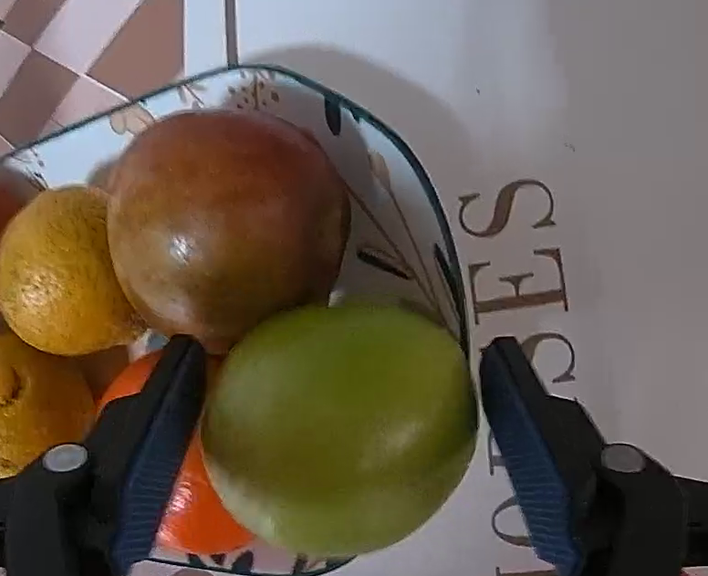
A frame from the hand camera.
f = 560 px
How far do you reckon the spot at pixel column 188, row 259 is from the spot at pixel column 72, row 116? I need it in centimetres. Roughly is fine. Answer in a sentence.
The actual distance between the spot at pixel column 188, row 259 and the spot at pixel column 72, row 116 is close to 16 cm.
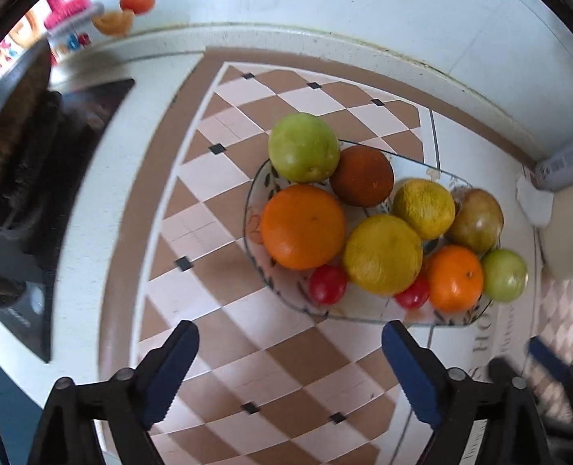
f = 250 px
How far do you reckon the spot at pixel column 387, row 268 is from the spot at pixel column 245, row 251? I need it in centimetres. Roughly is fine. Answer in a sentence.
The actual distance between the spot at pixel column 387, row 268 and the spot at pixel column 245, row 251 is close to 12 cm.
